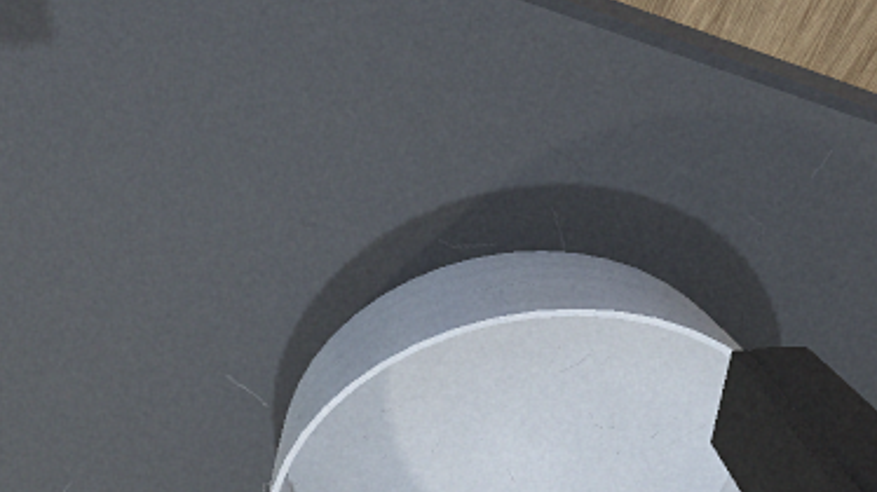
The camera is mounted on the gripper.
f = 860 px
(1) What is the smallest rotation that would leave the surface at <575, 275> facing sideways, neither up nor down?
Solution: Around 6 degrees
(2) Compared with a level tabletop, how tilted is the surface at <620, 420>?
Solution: Around 0 degrees
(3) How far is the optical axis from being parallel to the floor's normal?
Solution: Around 29 degrees
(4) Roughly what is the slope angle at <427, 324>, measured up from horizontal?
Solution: Around 88 degrees
